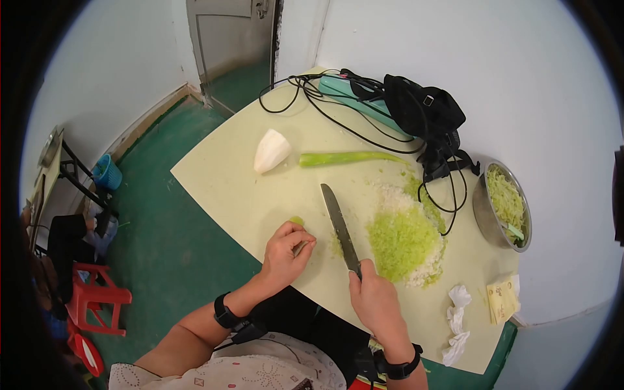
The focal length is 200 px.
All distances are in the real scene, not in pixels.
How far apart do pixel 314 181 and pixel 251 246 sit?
17.7 cm

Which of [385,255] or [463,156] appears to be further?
[463,156]

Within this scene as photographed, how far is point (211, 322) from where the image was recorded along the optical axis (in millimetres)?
243

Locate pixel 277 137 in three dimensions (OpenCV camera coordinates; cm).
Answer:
(-9.0, -11.2, 36.1)

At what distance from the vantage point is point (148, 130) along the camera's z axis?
1.12 metres

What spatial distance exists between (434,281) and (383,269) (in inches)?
5.16

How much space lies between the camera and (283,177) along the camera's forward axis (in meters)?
0.40

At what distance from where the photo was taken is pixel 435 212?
0.42 m

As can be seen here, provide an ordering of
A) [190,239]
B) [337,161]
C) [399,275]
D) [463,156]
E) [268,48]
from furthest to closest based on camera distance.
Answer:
[190,239]
[268,48]
[463,156]
[337,161]
[399,275]

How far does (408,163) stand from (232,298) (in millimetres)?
493

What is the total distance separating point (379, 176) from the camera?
0.44m

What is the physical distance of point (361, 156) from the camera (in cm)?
43.8

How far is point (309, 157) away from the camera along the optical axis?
0.40 m

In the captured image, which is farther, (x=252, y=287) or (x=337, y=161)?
(x=337, y=161)

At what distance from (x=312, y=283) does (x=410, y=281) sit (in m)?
0.19

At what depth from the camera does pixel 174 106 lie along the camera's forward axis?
1271 mm

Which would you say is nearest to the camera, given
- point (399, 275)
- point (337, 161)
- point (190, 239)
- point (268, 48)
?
point (399, 275)

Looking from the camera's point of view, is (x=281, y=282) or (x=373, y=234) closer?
(x=281, y=282)

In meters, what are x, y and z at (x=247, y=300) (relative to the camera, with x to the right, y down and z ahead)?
(-0.122, 0.163, 0.267)

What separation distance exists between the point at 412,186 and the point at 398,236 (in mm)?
143

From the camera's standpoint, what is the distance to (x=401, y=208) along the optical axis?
37.5 cm

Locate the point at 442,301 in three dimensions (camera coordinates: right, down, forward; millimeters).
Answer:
(260, 231, 341)

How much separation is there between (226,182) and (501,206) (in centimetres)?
70.2
